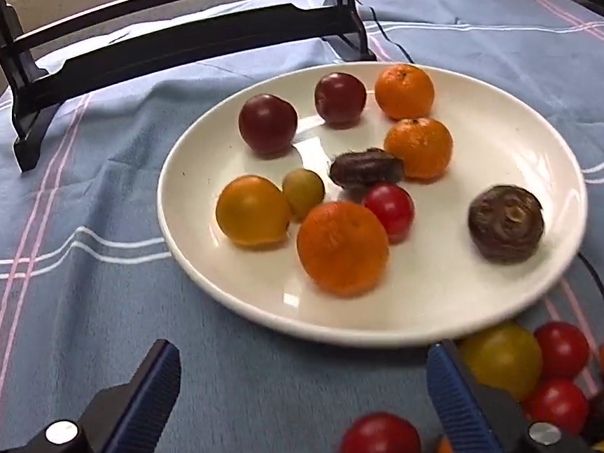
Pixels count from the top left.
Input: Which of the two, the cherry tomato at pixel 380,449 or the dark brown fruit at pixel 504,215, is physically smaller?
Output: cherry tomato
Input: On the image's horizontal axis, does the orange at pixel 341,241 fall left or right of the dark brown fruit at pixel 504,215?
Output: left
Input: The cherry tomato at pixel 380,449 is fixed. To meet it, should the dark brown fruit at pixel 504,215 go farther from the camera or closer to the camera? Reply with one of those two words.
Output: closer
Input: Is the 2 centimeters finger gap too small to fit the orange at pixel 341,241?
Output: yes
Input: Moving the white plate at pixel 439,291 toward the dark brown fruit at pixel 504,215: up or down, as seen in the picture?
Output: up
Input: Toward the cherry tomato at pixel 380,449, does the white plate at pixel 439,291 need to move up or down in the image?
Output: down
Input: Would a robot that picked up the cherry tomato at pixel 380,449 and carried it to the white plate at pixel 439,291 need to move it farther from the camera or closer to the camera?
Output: farther
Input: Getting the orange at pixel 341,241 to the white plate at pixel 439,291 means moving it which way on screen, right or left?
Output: right
